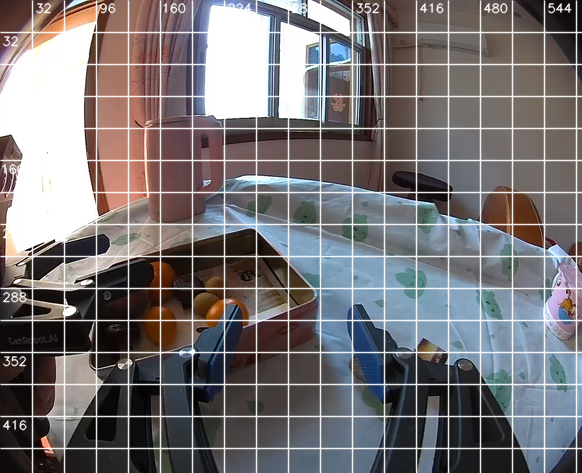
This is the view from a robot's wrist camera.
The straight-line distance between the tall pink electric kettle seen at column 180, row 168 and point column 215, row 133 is 95 millimetres.
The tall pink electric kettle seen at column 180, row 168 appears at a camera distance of 377 millimetres.
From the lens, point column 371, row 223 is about 344 millimetres away.
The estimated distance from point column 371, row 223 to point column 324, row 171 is 1554 millimetres.
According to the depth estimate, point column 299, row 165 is 1565 millimetres from the camera.
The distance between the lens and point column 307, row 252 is 315 millimetres.
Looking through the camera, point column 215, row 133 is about 358 millimetres away.
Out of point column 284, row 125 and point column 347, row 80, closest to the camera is point column 284, row 125.
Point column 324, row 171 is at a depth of 1765 millimetres.
